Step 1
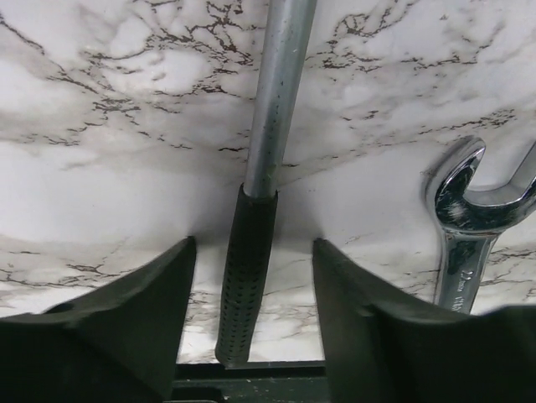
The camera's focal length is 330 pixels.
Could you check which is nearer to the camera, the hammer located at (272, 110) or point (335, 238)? The hammer located at (272, 110)
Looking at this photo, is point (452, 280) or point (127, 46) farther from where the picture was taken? Point (452, 280)
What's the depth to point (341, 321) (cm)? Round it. 9 cm
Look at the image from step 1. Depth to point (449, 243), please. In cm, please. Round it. 14 cm
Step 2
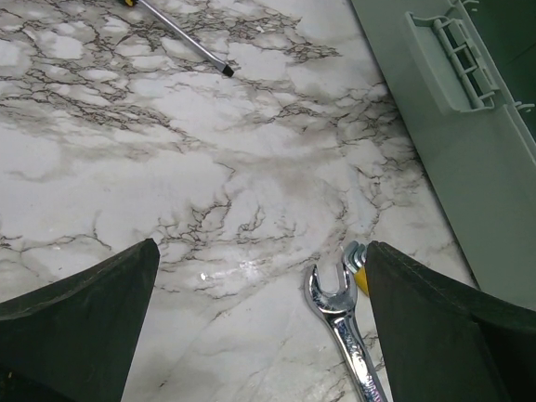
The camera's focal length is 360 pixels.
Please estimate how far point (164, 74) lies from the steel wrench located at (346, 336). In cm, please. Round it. 25 cm
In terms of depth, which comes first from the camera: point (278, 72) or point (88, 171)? Point (88, 171)
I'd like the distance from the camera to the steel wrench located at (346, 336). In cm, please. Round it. 27 cm
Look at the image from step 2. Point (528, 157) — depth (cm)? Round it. 26 cm
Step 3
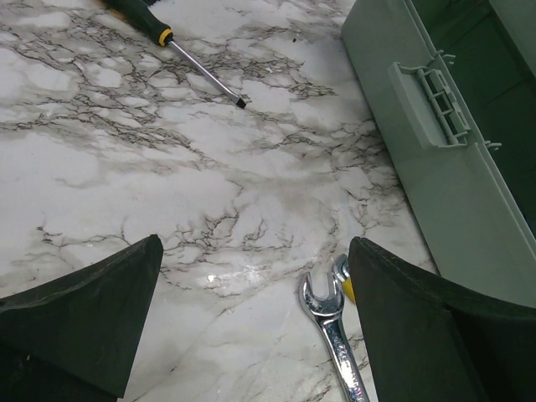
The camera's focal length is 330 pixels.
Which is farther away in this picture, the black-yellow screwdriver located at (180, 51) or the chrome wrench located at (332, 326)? The black-yellow screwdriver
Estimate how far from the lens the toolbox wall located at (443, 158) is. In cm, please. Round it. 32 cm
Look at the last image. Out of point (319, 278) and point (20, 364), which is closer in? Point (20, 364)
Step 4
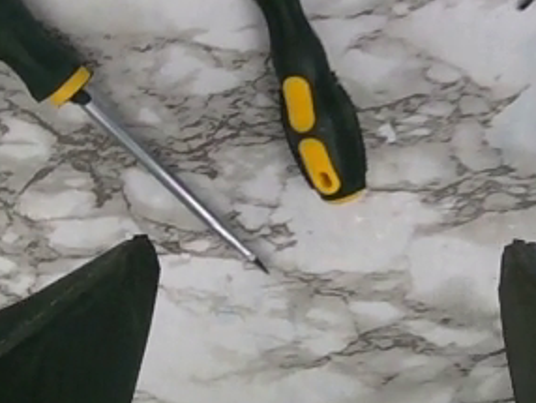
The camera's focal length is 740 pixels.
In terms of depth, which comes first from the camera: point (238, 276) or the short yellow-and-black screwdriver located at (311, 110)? The short yellow-and-black screwdriver located at (311, 110)
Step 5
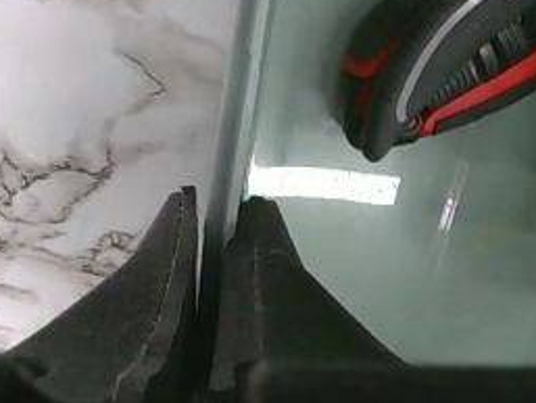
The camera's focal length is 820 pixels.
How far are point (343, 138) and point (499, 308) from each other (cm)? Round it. 8 cm
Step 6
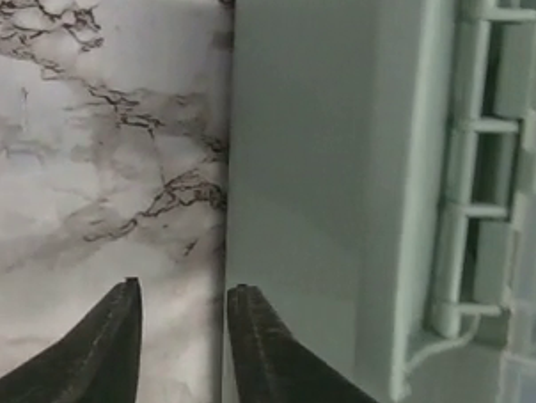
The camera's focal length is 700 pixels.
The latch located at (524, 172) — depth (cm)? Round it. 17 cm
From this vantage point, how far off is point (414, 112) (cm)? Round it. 13 cm
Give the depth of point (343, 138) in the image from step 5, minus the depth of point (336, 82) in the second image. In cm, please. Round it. -14 cm
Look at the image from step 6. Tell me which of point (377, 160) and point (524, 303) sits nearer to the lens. Point (377, 160)
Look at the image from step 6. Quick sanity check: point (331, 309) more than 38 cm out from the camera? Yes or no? No
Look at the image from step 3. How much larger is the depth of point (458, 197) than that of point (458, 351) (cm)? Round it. 25 cm
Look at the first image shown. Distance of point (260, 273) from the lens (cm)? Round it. 14 cm
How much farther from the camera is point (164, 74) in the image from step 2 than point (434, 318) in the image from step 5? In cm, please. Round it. 4 cm
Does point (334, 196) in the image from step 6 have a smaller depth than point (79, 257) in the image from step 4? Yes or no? Yes
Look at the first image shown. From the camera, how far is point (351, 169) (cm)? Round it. 13 cm
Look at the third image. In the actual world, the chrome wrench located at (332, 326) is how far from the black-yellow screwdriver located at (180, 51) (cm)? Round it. 30 cm
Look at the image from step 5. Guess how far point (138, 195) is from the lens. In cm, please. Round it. 24 cm
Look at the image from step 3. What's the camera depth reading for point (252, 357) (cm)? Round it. 25 cm
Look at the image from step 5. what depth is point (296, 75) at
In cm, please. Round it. 22 cm
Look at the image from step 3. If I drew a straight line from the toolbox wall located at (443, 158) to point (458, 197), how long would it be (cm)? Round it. 4 cm
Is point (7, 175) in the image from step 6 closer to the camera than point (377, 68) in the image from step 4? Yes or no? Yes
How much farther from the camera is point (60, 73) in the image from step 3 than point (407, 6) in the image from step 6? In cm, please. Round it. 15 cm
